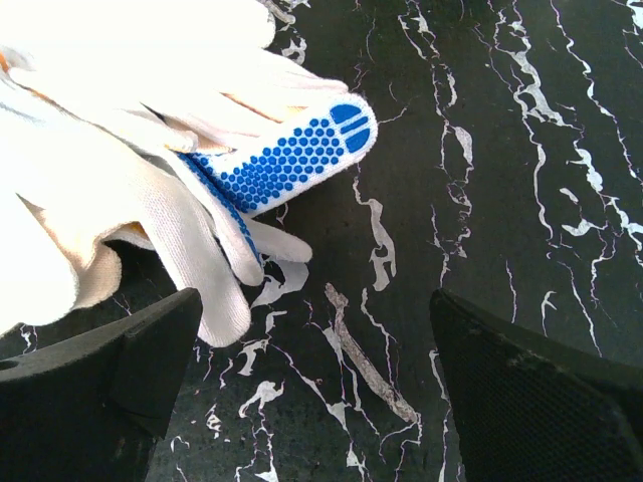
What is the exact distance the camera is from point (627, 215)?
215 millimetres

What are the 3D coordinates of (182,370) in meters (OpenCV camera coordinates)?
(-0.046, 0.041, 0.130)

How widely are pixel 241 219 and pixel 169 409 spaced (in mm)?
84

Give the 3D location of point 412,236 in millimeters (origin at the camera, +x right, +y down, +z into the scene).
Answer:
(48, -5, 211)

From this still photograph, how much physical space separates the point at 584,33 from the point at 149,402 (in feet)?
1.103

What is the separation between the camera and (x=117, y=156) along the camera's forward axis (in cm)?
16.6

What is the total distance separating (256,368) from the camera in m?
0.186

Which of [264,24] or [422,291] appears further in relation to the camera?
[264,24]

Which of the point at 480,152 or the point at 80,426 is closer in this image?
the point at 80,426

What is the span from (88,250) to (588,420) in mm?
175

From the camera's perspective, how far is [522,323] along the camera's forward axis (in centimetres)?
19.2

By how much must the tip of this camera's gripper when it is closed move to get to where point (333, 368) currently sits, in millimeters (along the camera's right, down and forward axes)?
(8, 38, 36)

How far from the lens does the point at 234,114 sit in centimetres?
18.2

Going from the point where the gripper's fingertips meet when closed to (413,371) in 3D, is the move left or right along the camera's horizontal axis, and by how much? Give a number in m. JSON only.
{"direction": "right", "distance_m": 0.045}

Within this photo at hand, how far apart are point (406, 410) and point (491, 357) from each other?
9.4 centimetres

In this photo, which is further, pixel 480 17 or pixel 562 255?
pixel 480 17

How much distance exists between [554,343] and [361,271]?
11.7 centimetres

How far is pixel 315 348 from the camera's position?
0.619 feet

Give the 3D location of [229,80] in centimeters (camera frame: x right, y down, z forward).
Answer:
(-4.8, -8.5, 20.4)

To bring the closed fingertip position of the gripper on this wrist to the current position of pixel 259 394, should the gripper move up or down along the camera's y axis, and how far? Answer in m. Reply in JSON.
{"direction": "down", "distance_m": 0.049}

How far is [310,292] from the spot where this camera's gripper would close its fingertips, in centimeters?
5.1

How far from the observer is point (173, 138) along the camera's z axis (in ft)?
0.535

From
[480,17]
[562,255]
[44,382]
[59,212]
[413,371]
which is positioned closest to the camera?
[44,382]

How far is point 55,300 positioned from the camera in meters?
0.158

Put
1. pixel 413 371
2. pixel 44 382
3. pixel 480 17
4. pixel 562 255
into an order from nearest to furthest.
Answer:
pixel 44 382, pixel 413 371, pixel 562 255, pixel 480 17

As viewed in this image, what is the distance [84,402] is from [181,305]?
0.172ft

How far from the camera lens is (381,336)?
0.191 meters
